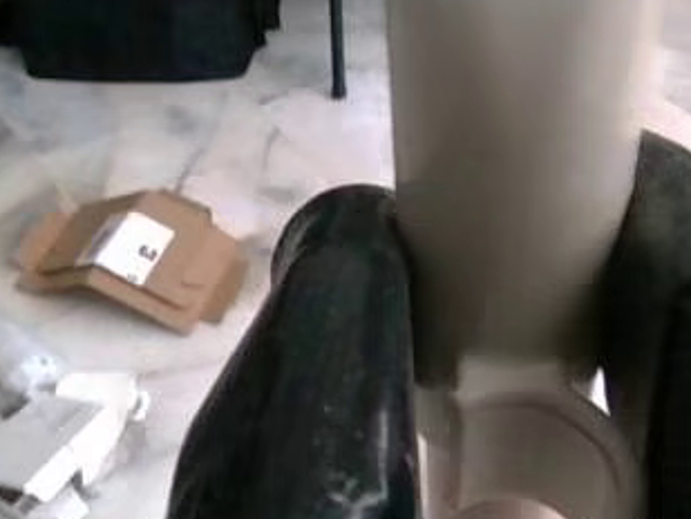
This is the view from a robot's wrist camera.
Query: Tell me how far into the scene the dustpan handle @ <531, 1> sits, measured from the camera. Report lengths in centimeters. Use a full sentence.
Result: The camera sees the dustpan handle @ <531, 1> at a depth of 6.4 centimeters.
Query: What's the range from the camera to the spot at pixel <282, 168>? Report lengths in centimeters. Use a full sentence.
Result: Relative to the camera, the spot at pixel <282, 168> sits at a depth of 128.7 centimeters.
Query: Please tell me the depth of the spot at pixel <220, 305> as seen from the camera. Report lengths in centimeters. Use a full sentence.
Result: The camera sees the spot at pixel <220, 305> at a depth of 108.5 centimeters.
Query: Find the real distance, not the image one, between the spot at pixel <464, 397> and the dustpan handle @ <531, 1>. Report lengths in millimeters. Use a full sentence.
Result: distance from the spot at pixel <464, 397> to the dustpan handle @ <531, 1> is roughly 38 millimeters
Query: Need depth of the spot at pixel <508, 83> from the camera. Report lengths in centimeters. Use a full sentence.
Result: Measured from the camera, the spot at pixel <508, 83> is 6.7 centimeters away.
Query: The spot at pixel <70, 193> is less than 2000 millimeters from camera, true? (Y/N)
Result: Y
